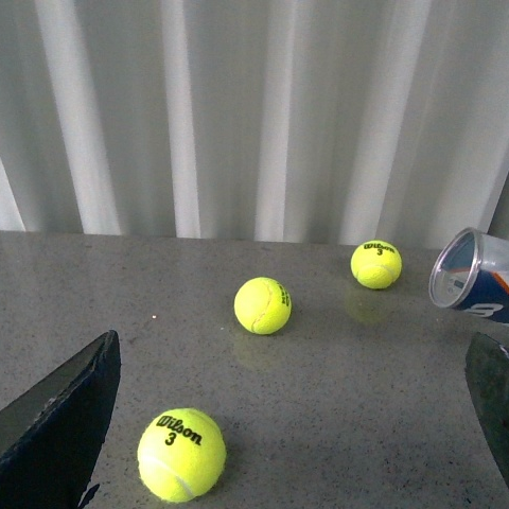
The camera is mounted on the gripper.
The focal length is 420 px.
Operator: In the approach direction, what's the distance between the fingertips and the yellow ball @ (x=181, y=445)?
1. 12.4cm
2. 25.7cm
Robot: 1
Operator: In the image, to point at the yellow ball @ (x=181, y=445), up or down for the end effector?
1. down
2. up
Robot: 1
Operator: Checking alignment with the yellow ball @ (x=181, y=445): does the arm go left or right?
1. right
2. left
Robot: 2
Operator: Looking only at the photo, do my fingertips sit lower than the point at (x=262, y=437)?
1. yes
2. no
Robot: 2
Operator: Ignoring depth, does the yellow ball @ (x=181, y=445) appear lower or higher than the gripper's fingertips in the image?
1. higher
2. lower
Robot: 2
